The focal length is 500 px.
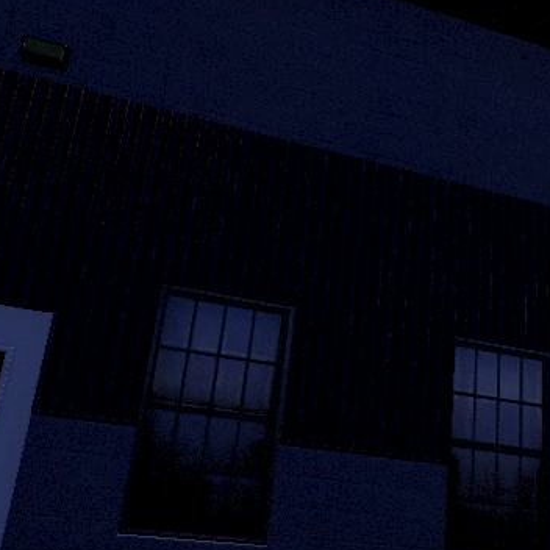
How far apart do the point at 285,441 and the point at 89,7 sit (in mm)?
5375

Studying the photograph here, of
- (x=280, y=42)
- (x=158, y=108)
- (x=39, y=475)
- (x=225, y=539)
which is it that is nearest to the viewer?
(x=39, y=475)

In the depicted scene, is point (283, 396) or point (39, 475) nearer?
point (39, 475)

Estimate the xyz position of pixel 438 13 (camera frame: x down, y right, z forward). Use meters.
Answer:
(-3.66, 2.26, 7.17)

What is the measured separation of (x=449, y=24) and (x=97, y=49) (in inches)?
189

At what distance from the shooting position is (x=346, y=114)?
639 cm

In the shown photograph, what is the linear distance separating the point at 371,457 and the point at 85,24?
231 inches

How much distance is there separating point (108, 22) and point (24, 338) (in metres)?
3.71

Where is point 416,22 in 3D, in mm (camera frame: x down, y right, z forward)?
(-3463, 1923, 7028)

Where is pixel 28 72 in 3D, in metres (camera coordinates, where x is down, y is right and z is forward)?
(-2.21, -2.70, 5.40)

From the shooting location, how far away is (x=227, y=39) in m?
6.16

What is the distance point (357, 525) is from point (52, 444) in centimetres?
324

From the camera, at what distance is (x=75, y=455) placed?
15.5ft

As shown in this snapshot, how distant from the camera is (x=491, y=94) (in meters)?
7.11

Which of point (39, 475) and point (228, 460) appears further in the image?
point (228, 460)

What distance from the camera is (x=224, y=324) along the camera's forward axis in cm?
554

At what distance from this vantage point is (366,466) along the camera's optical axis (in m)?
5.48

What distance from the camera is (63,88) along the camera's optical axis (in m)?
5.46

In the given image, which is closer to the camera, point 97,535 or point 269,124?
point 97,535

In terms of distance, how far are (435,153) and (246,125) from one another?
2523 millimetres

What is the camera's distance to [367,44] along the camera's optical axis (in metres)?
6.72

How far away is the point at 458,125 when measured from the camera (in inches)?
269

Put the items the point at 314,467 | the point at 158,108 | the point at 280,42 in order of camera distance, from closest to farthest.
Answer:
the point at 314,467 < the point at 158,108 < the point at 280,42
